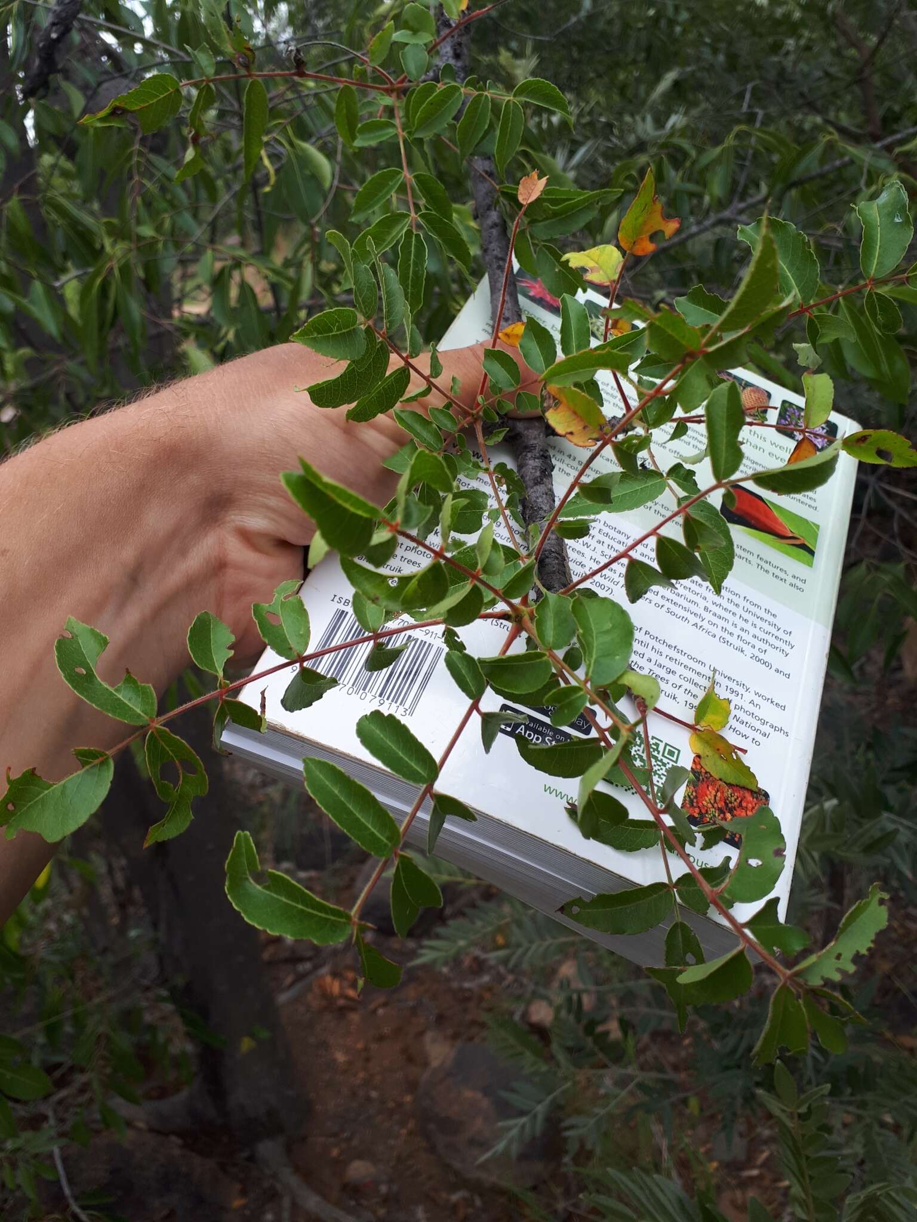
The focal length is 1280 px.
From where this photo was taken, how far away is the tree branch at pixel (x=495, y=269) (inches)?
It's 14.5 inches away.

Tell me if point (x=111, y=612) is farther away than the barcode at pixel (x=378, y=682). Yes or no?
Yes.

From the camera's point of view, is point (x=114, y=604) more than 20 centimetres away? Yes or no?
Yes.

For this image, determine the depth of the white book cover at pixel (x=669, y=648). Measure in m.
0.341 metres or so.

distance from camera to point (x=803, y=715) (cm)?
Maybe 34.6 centimetres.

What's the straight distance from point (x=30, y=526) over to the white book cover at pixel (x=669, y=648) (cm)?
Just about 19.9 centimetres.

